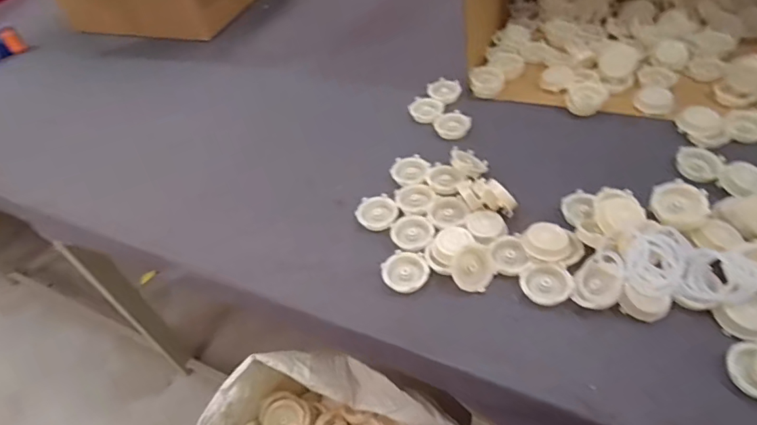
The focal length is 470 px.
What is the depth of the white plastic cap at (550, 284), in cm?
56.5
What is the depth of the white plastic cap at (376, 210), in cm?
67.8
